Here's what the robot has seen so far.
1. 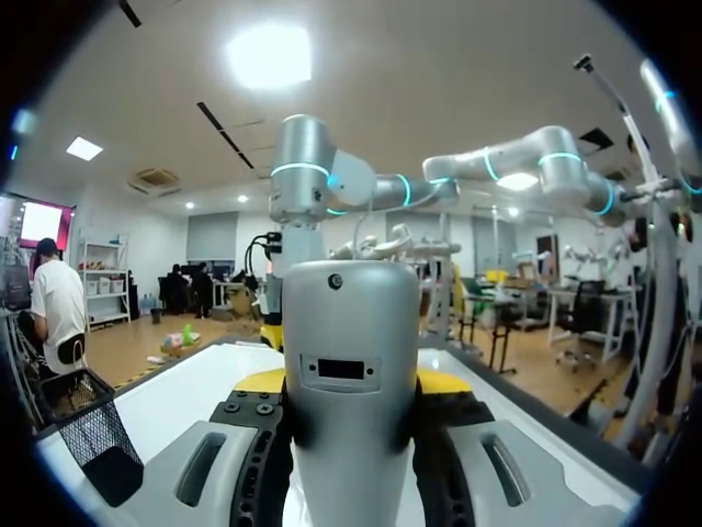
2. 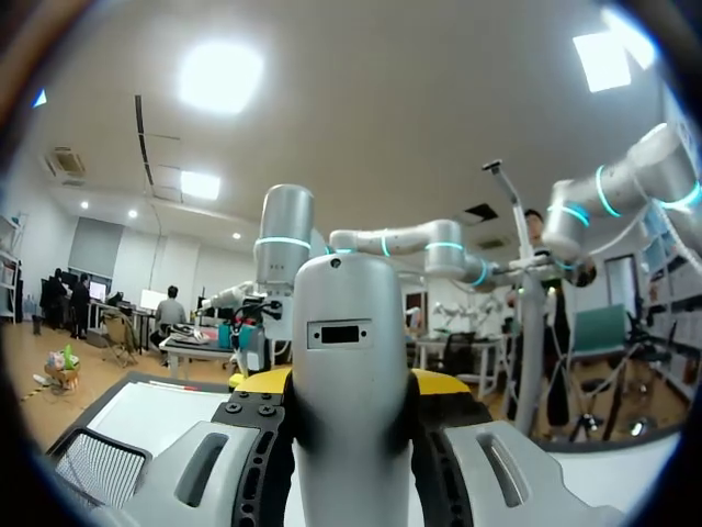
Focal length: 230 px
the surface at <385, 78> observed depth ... 4 feet
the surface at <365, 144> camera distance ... 7 feet
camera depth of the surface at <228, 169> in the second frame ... 8 feet
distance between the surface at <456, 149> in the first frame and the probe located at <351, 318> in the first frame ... 11 feet
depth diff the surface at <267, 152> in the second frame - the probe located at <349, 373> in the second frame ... 7 feet
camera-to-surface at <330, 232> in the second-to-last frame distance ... 17 feet
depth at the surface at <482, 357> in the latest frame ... 8 feet
